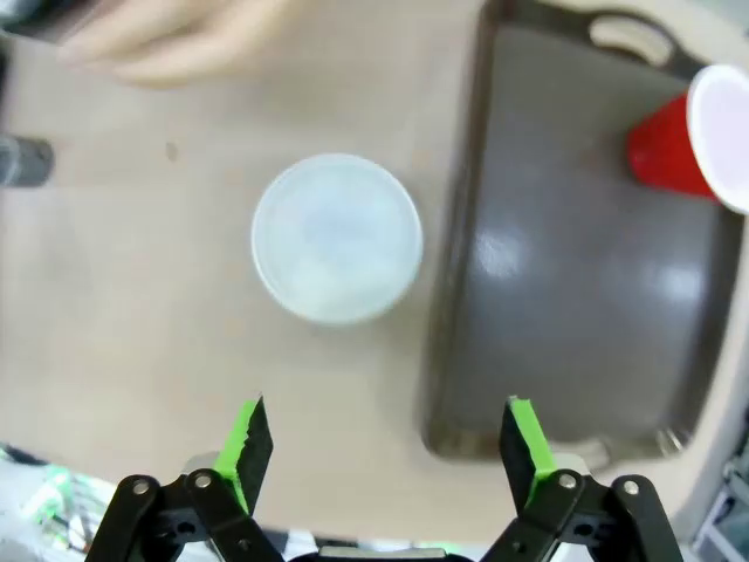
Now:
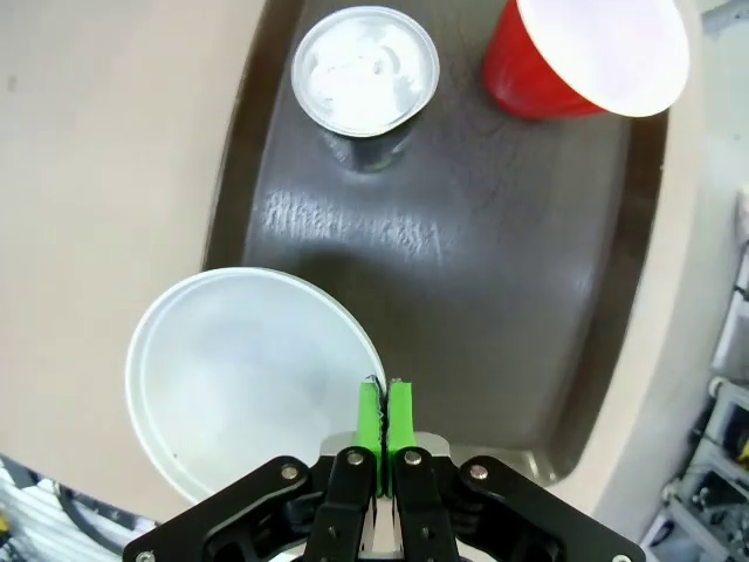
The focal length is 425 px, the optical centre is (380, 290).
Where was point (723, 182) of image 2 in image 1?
out of view
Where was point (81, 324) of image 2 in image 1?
[295, 377]
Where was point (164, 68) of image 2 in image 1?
[368, 142]
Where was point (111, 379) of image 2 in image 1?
[328, 422]
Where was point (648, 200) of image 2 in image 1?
[738, 233]
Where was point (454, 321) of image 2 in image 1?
[615, 339]
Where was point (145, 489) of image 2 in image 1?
[350, 513]
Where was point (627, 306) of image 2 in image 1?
[727, 314]
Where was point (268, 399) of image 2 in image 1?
hidden
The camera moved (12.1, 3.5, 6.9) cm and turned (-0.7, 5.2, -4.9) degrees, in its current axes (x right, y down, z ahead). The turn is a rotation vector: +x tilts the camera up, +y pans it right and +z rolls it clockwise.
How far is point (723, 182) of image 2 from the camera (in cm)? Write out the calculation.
In image 1: out of view, so can't triangulate
Depth ≈ 123.5 cm
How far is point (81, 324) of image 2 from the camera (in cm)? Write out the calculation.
In image 1: (295, 377)
Lens distortion: too large to triangulate
Depth ≈ 26.7 cm
